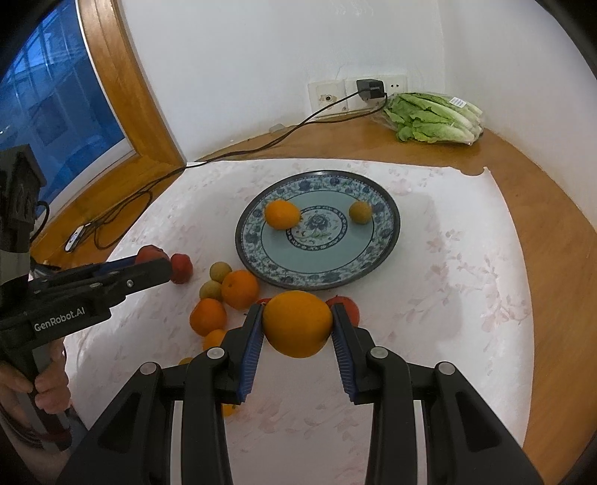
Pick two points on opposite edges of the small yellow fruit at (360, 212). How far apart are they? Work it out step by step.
True size: about 2.4 cm
Opposite edges: (349, 209), (372, 215)
Size in the image = sqrt((372 - 349)^2 + (215 - 209)^2) = 24 px
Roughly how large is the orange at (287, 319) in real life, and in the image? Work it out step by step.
True size: about 3.4 cm
Opposite edges: (263, 310), (328, 336)
Size in the image = sqrt((328 - 263)^2 + (336 - 310)^2) = 70 px
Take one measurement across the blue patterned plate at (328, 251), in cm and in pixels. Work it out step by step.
True size: about 17.2 cm
Opposite edges: (236, 246), (399, 215)
Size in the image = sqrt((399 - 236)^2 + (246 - 215)^2) = 166 px
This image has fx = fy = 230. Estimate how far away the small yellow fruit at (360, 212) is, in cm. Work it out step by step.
Depth = focal length * true size / size in the image = 230 * 2.4 / 24 = 23.0 cm
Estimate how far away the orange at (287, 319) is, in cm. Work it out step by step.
Depth = focal length * true size / size in the image = 230 * 3.4 / 70 = 11.2 cm
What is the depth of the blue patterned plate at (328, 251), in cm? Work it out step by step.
Depth = focal length * true size / size in the image = 230 * 17.2 / 166 = 23.8 cm
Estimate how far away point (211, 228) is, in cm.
29.3
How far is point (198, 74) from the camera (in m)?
0.345
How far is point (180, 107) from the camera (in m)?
0.387
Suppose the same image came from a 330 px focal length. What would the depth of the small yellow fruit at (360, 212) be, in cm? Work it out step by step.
Depth = focal length * true size / size in the image = 330 * 2.4 / 24 = 33.0 cm
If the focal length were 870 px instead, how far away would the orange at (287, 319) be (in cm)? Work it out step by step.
Depth = focal length * true size / size in the image = 870 * 3.4 / 70 = 42.3 cm
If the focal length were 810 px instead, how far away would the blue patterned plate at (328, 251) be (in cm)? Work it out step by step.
Depth = focal length * true size / size in the image = 810 * 17.2 / 166 = 83.9 cm
